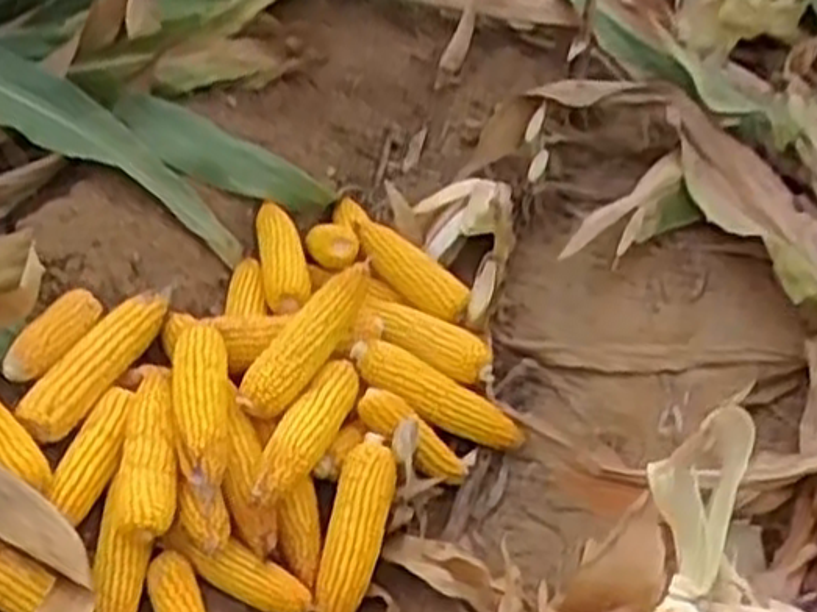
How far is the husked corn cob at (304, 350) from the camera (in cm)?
112.4
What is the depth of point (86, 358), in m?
1.10
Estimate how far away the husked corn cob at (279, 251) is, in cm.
130.6
